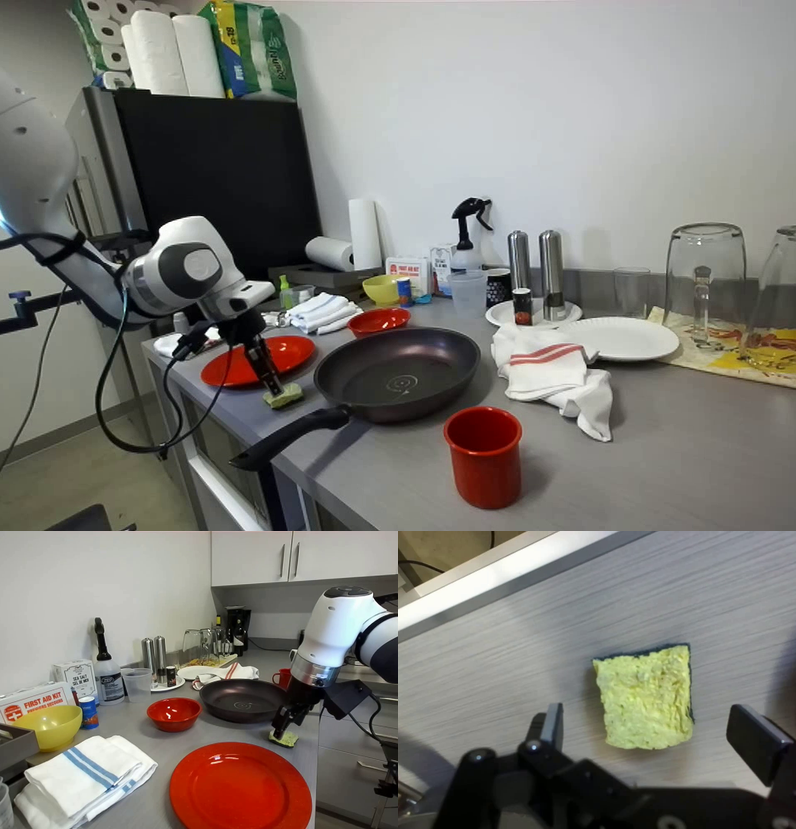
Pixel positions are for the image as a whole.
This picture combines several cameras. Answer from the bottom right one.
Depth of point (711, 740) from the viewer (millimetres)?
218 millimetres.

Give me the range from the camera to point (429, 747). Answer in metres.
I'd say 0.242 metres.

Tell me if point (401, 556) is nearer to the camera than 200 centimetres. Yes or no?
yes

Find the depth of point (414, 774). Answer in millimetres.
Point (414, 774) sits about 264 millimetres away.

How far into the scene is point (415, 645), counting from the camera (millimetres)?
Its depth is about 185 millimetres.

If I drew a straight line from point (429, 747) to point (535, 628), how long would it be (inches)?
Somewhere around 5.8 inches.

